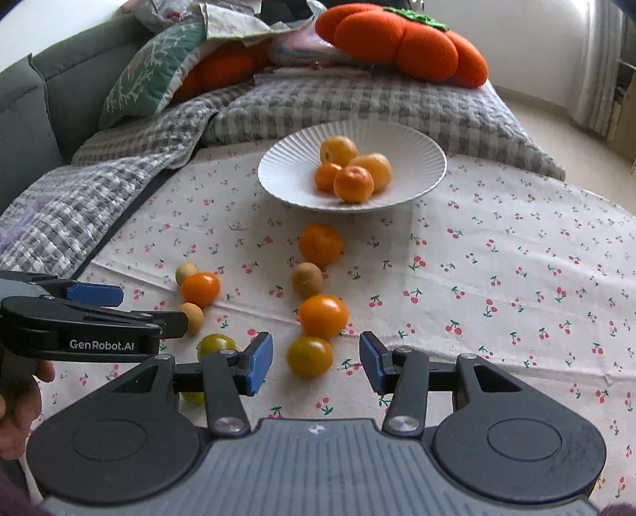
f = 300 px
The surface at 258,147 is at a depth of 443 mm.
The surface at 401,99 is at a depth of 385 mm.
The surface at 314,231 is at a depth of 256 mm.
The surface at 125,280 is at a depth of 291 mm.
